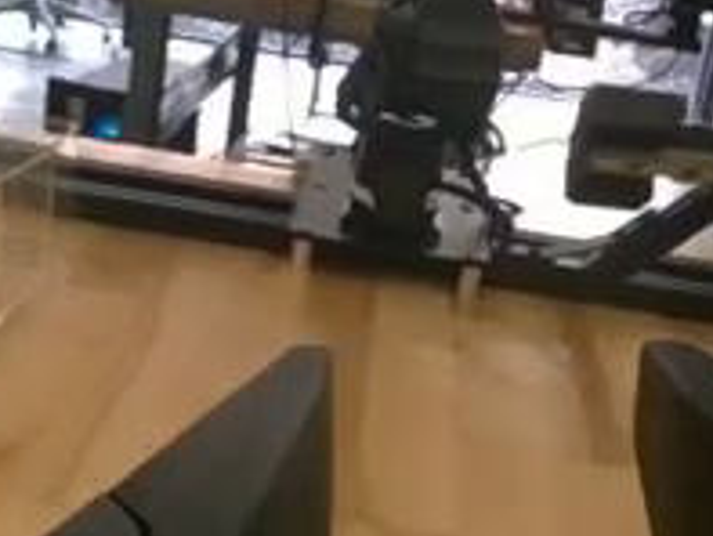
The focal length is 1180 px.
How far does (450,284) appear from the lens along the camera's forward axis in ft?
2.447

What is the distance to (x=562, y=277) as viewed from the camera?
2.464 feet

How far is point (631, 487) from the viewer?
0.537 meters

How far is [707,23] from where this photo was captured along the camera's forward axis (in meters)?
1.945

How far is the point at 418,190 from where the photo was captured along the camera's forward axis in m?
0.739

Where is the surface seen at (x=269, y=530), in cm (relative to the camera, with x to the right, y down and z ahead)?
(-0.5, 1.6, 7.6)

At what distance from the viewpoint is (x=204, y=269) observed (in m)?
0.705

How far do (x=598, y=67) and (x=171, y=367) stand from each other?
185.8cm

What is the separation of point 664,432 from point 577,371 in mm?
559

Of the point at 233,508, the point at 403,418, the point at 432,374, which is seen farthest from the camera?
the point at 432,374

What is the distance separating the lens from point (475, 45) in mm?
697

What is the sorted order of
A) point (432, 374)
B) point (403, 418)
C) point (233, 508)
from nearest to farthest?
point (233, 508) < point (403, 418) < point (432, 374)

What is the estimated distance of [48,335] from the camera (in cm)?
59.4

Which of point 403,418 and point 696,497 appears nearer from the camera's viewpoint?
point 696,497

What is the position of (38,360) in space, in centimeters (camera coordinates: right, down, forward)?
(-15.1, 4.3, 56.7)

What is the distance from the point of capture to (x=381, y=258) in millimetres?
746

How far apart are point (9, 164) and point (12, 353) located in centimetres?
24.1

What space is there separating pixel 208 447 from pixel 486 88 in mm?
643

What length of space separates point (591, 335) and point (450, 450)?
0.635ft

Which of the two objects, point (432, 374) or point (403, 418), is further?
point (432, 374)

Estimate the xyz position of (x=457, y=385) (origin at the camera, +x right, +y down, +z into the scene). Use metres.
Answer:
(0.053, 0.060, 0.609)

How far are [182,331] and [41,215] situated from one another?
7.03 inches
